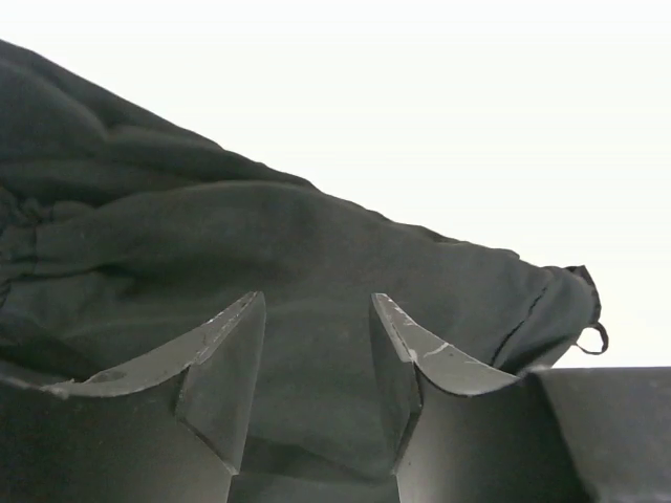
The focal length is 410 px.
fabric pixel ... <274, 241>
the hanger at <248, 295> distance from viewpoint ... Not found
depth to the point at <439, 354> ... 8.9 centimeters
